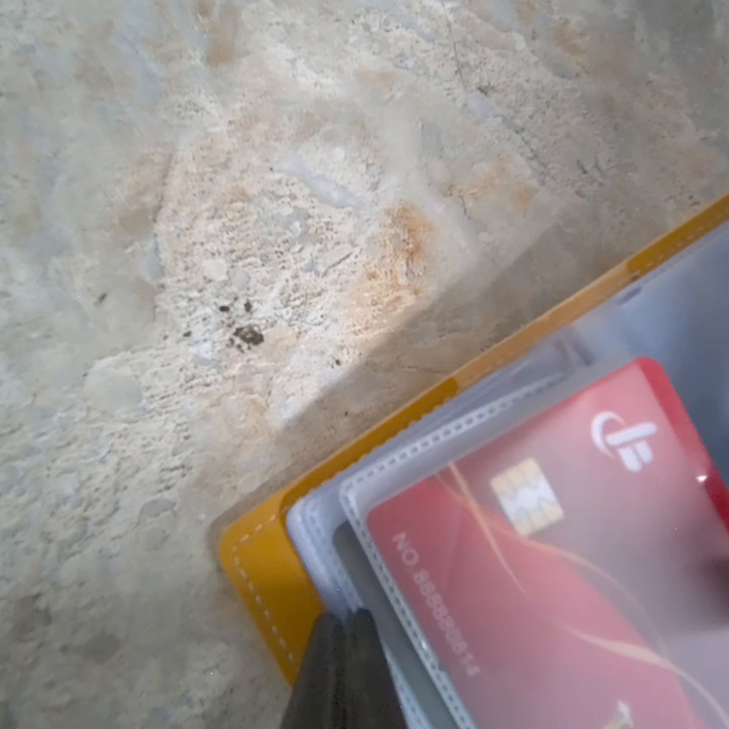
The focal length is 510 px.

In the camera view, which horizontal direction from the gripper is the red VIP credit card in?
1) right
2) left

1

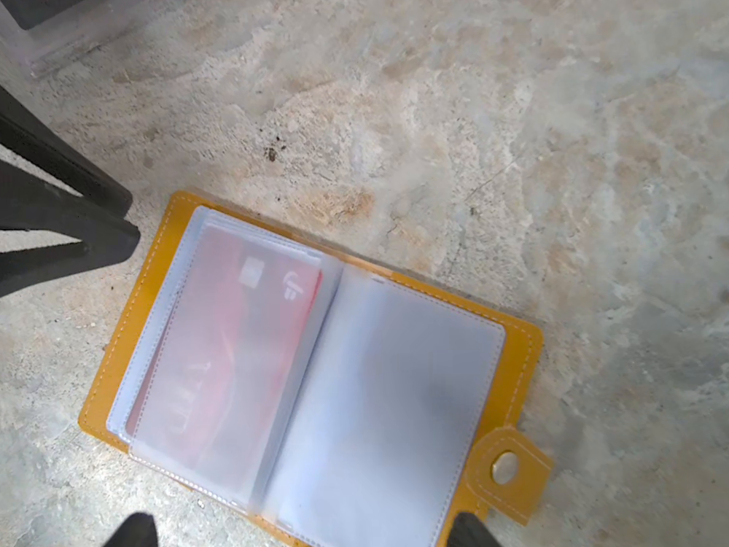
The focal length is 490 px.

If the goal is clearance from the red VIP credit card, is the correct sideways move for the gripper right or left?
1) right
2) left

1

